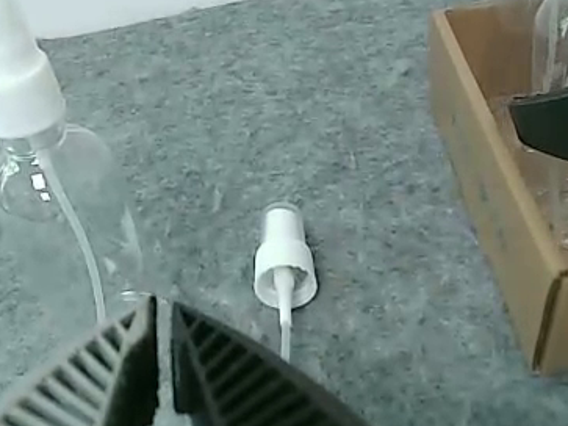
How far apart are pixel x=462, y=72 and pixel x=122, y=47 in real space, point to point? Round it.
Estimated: 12 inches.

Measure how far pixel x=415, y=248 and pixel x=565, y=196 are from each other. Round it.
My estimate is 3 inches.

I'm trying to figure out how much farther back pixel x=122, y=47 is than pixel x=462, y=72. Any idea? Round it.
Depth difference is 8 inches.

